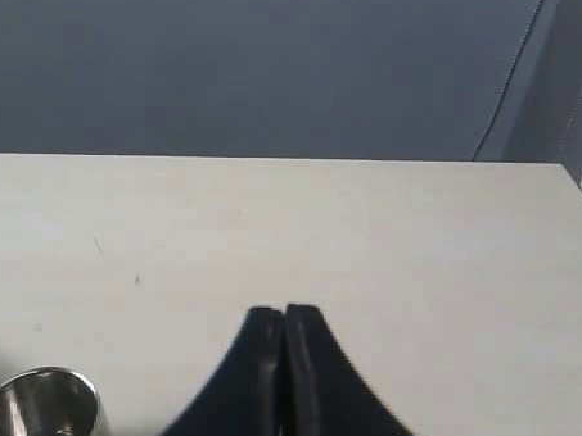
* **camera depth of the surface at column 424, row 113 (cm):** 97.8
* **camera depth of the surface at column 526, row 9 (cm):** 87.2
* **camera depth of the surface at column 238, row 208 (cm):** 60.3
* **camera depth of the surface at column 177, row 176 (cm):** 63.4
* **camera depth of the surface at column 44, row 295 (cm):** 50.9
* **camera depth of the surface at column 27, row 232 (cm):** 56.1
